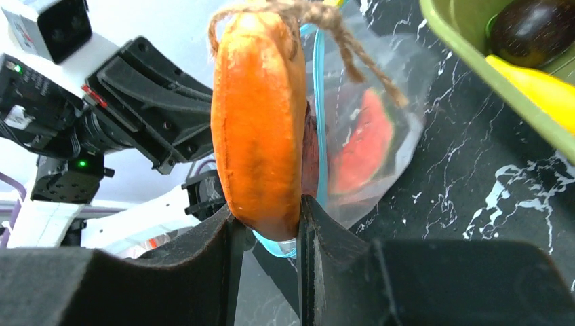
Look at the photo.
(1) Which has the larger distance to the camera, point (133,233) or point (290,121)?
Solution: Point (133,233)
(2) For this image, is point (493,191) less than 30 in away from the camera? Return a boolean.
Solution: True
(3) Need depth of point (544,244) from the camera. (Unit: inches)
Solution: Around 10.9 in
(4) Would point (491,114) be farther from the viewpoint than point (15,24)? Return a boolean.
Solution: True
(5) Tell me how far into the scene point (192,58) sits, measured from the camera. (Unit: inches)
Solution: Around 26.5 in
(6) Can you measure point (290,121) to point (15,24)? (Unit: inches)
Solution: Around 8.7 in
